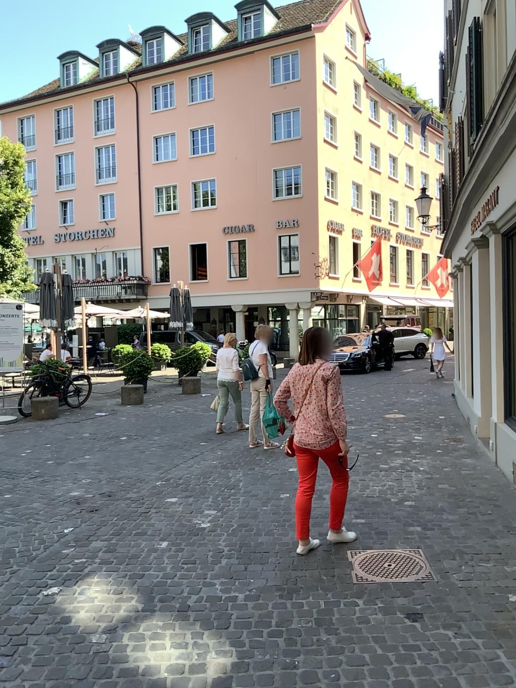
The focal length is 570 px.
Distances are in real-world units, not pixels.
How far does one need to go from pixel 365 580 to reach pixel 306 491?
31.4 inches

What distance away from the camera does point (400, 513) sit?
471 cm

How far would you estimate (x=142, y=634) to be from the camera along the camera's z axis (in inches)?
119

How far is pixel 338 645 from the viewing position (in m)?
2.81

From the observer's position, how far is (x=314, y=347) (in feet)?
13.6

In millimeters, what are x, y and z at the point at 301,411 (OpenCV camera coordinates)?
(297, 491, 4074)

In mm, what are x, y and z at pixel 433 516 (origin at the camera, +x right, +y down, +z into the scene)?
(1396, 1399, 4617)

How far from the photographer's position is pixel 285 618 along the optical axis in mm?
3105

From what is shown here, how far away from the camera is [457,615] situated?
10.0 ft

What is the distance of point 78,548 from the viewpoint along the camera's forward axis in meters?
4.25

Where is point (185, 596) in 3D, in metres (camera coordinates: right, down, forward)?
(-0.44, 1.52, 3.43)

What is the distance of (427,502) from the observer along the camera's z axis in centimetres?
494

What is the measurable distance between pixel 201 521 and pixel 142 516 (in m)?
0.56

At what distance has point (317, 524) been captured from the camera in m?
4.53
